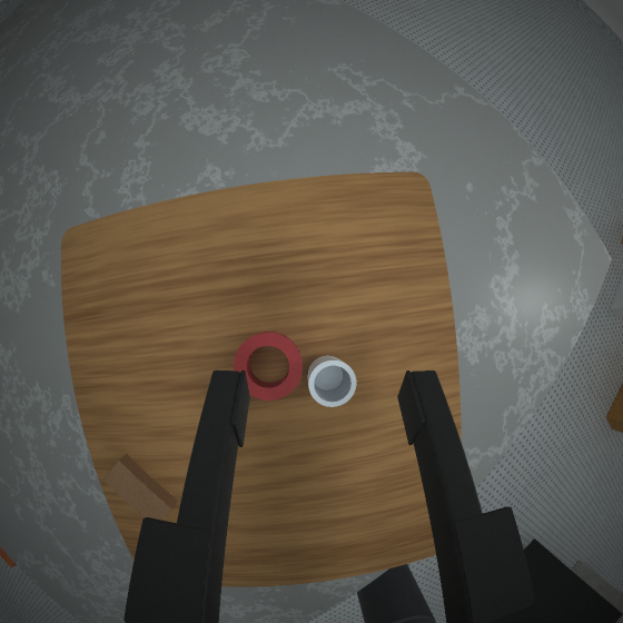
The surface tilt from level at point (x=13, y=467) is 0 degrees.
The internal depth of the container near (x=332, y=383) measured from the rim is 0.03 metres.
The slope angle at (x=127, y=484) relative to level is 0 degrees.
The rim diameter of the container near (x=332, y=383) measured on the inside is 0.03 metres.
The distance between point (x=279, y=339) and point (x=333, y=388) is 0.06 metres.
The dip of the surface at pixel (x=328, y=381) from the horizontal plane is 0 degrees.
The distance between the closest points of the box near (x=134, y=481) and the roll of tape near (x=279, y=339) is 0.14 metres.
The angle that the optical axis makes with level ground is 86 degrees.
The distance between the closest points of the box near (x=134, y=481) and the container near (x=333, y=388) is 0.17 metres.
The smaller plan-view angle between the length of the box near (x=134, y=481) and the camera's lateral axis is 43 degrees.
